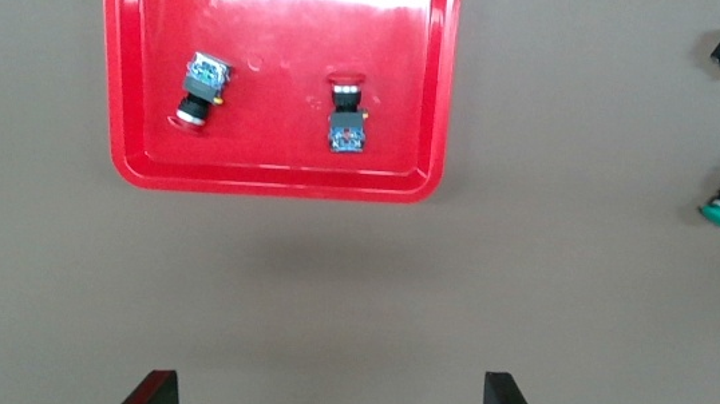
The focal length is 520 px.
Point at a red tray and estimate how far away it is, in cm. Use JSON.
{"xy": [303, 2], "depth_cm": 51.3}
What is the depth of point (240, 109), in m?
0.535
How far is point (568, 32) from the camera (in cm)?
53.3
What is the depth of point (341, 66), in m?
0.529
